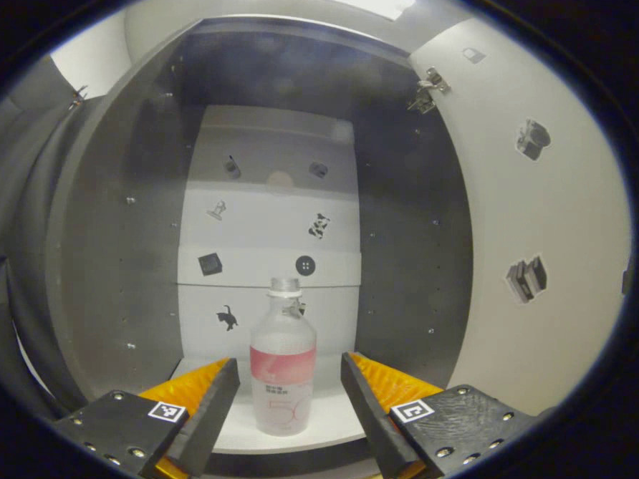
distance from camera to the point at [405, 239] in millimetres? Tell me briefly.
358 millimetres, roughly.
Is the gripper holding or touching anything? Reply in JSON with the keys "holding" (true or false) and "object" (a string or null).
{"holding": false, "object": null}
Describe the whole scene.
A gripper with black and orange fingers reaches into a cabinet with dark side walls and a pale back panel. A clear bottle with a pink label stands on a white shelf between the open fingers. Small black-and-white pictures are stuck to the back panel and to the pale cabinet door on the right.
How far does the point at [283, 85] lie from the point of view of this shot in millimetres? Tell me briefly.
About 387 millimetres from the camera.
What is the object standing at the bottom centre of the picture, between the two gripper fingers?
A clear plastic bottle
